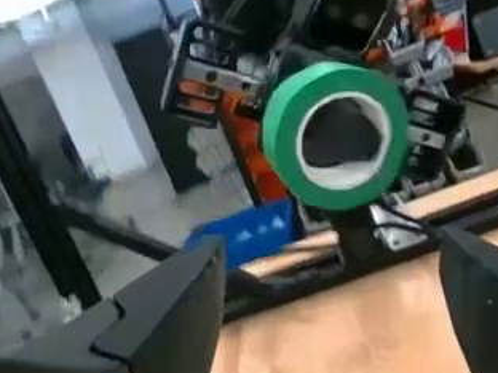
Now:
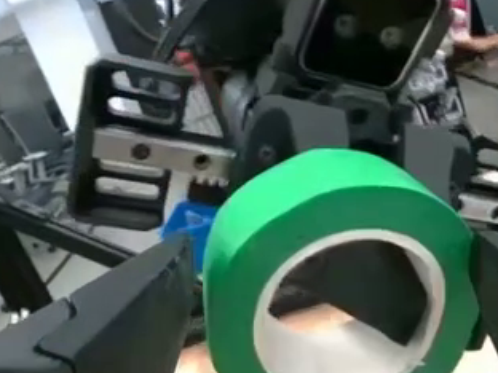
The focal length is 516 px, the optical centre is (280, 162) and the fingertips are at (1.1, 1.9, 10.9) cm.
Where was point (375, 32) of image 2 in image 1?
[351, 17]
